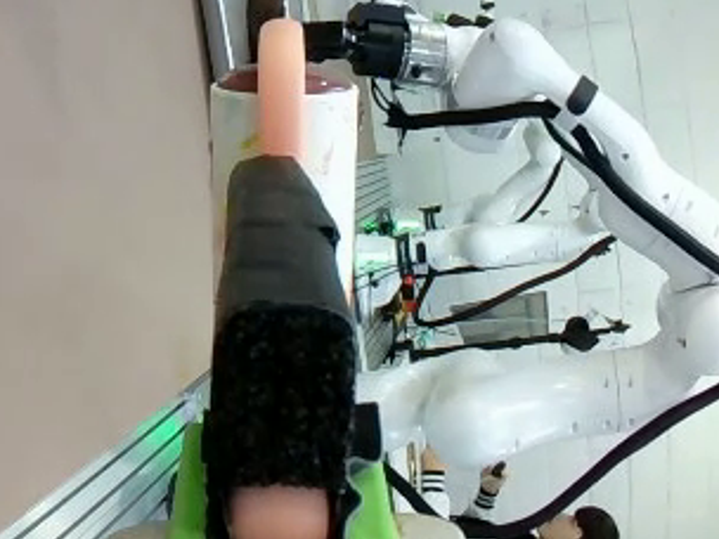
The photo places the point at (396,393) at a depth of 106 cm.
The photo places the point at (221,1) at a depth of 84 cm.
The photo places the point at (131,121) at a depth of 67 cm.
The photo places the point at (60,29) at a depth of 57 cm.
The photo places the point at (334,419) at a depth of 11 cm.
The photo places the point at (65,13) at a depth of 57 cm.
